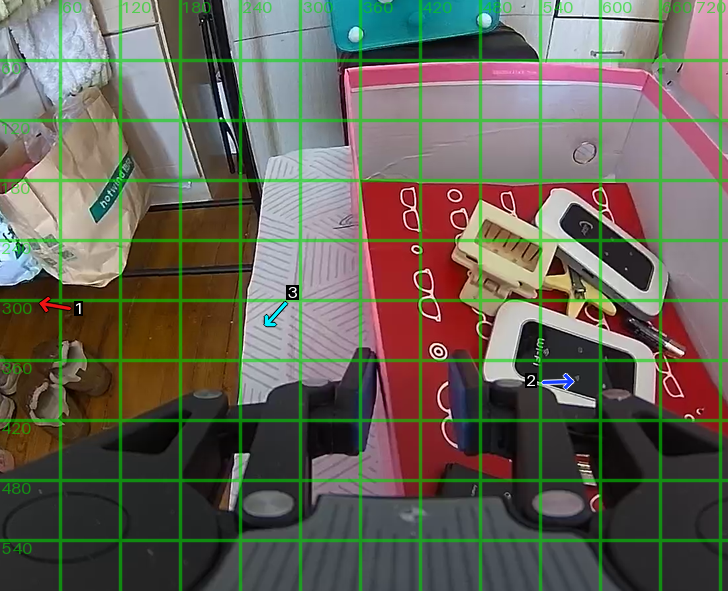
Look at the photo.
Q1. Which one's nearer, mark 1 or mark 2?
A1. mark 2

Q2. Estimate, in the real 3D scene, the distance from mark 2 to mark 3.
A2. 172 mm

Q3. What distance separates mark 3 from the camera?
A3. 288 mm

